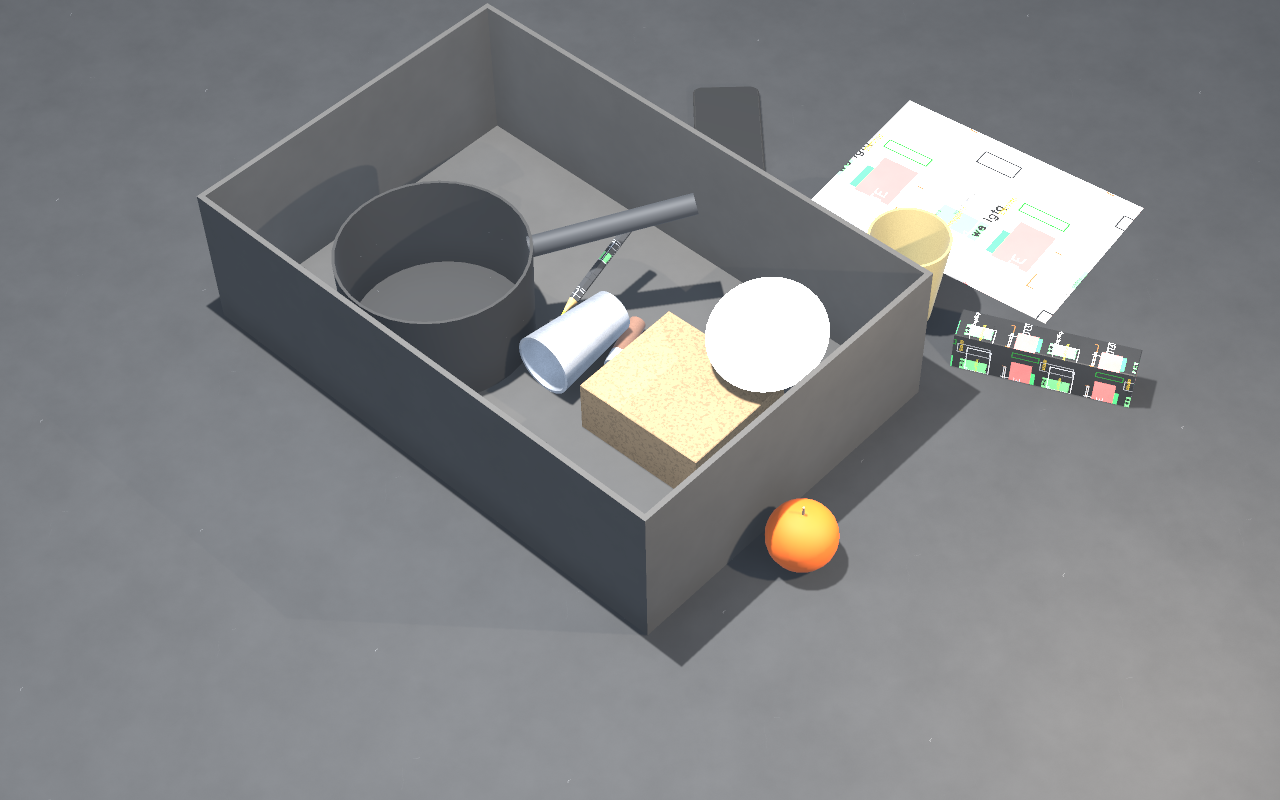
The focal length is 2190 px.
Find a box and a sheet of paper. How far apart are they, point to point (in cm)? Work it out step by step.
Box: at (1045, 357), depth ≈ 216.6 cm
Sheet of paper: at (986, 206), depth ≈ 237.0 cm
Offset across the image ≈ 16.9 cm
Depth offset = 237.0 - 216.6 = 20.4 cm
Straight-line distance = √(offset across the image² + depth offset²) = √(16.9² + 20.4²) = 26.5 cm
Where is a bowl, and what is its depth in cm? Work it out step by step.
Position in the image: (767, 334)
Edge pixels: (720, 373), (813, 293)
Size in the image = √((813 - 720)² + (373 - 293)²) = 123 px
Physical size ≈ 11.9 cm
Distance = focal length · physical size / size in the image = 2190 · 11.9 / 123 = 211.9 cm
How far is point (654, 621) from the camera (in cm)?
200.4
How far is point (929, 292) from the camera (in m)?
2.087
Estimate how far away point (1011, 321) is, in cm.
219.5
